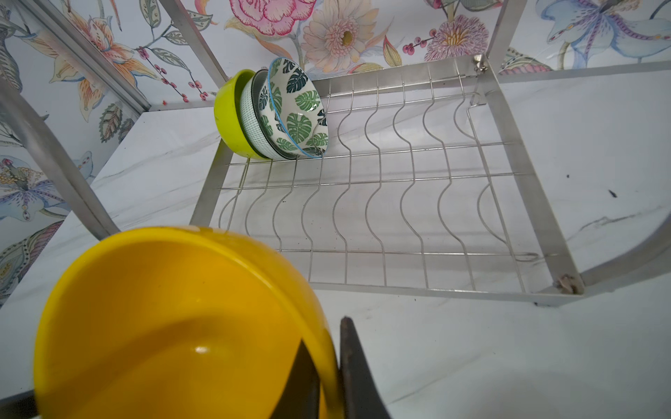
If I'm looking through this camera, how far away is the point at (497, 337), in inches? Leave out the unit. 8.6
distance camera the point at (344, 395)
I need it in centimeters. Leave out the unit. 6.8
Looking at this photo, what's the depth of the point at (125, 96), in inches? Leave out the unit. 22.6
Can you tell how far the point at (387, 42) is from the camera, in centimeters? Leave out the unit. 39.9
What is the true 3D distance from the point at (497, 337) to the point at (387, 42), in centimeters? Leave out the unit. 41.6
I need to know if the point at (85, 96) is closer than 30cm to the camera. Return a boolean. false
